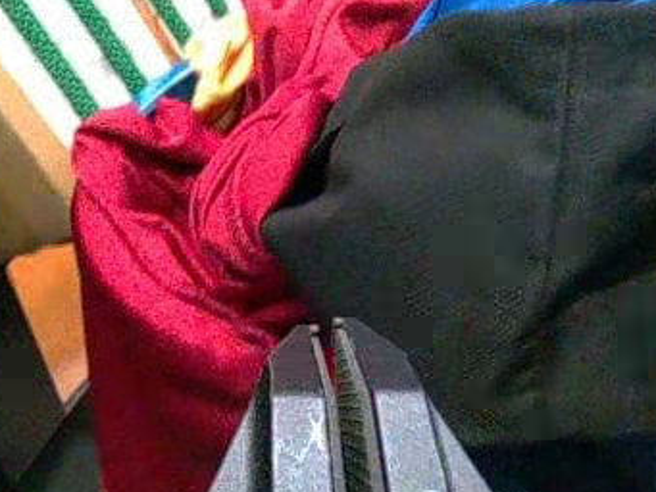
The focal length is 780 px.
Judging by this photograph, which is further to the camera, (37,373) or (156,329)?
(37,373)

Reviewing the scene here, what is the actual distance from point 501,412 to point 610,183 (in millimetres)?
59

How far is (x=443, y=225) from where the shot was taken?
0.668 feet

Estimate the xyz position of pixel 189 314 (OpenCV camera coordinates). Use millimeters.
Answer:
(-49, 24, 272)

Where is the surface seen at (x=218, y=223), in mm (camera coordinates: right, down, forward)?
(-38, -8, 268)

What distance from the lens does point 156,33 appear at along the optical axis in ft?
1.45

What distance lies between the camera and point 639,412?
18.8 centimetres

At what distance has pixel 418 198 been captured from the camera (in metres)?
0.21

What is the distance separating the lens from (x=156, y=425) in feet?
1.01

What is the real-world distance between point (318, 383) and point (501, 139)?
126 millimetres

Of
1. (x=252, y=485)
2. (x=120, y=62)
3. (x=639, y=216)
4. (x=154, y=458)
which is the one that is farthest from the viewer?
(x=120, y=62)

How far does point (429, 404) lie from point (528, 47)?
0.458 ft

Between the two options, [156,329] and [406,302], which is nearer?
[406,302]

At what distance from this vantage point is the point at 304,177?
27.1cm

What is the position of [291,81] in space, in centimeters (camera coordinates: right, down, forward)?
(-1.9, -8.4, 39.8)

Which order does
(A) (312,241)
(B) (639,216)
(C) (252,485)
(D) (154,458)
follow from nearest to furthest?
(C) (252,485), (B) (639,216), (A) (312,241), (D) (154,458)

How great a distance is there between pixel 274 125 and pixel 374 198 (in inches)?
3.39

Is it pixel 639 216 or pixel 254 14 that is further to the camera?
pixel 254 14

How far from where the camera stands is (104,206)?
324 mm

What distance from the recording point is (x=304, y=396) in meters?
0.09

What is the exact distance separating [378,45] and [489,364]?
11.34 inches

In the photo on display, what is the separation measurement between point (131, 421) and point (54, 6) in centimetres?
21.0

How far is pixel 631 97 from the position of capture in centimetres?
18.6
